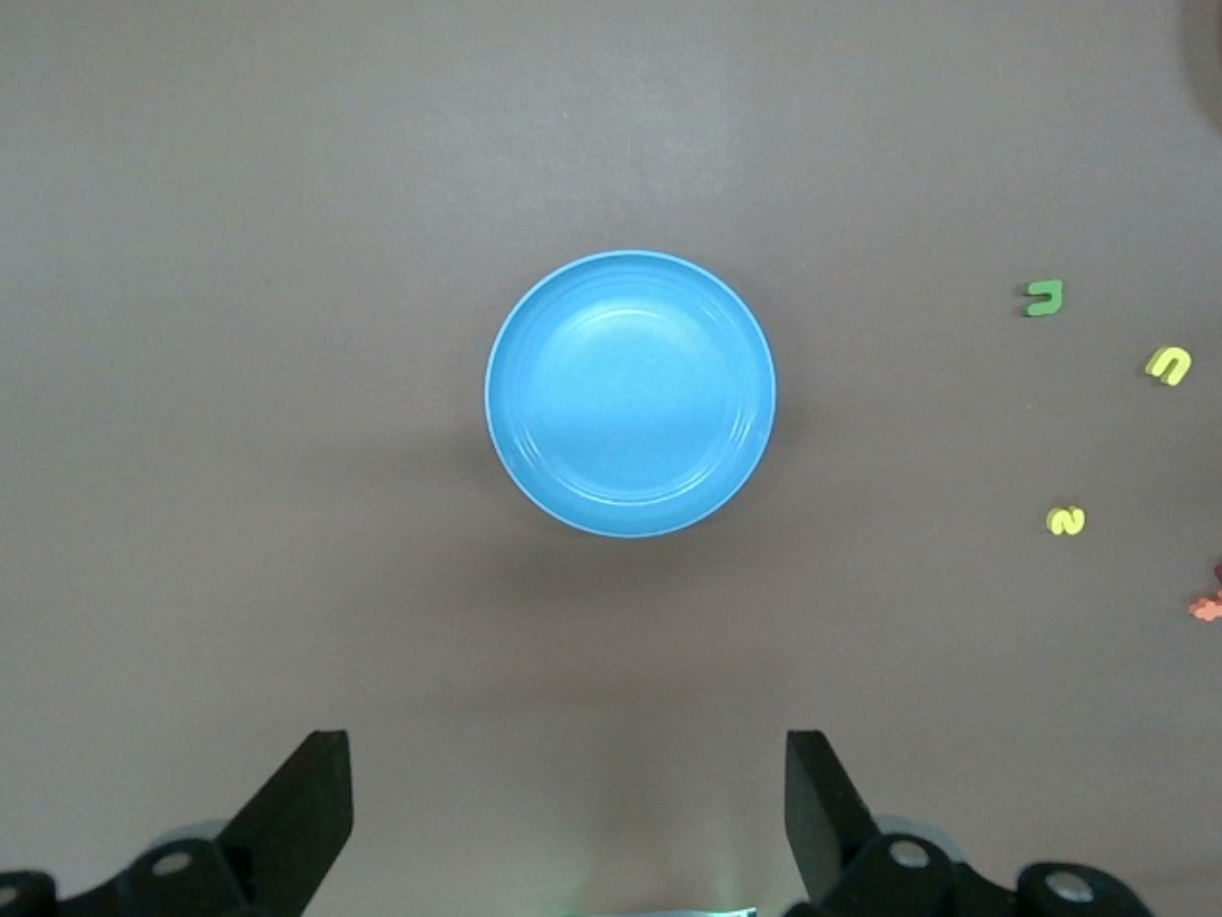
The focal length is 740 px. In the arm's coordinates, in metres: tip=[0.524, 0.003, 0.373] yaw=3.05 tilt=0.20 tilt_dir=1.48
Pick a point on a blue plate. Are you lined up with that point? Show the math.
Blue plate: pixel (631, 392)
Going straight down, the gripper lands at: (600, 405)
Offset right in the image ~ 0.021 m
Offset up in the image ~ 0.009 m
Image right, in the arm's axes = (cos(yaw), sin(yaw)) = (cos(3.05), sin(3.05)) = (-0.996, 0.091)
Image up, in the arm's axes = (-sin(yaw), cos(yaw)) = (-0.091, -0.996)
Move = offset right * image right + offset up * image up = 0.021 * (-0.996, 0.091) + 0.009 * (-0.091, -0.996) = (-0.022, -0.007) m
New position = tip + move = (0.524, 0.003) + (-0.022, -0.007) = (0.502, -0.004) m
Distance to move = sqrt((-0.022)**2 + (-0.007)**2) = 0.023 m
Lined up (within 0.02 m)? 0.023 >= 0.02, so no
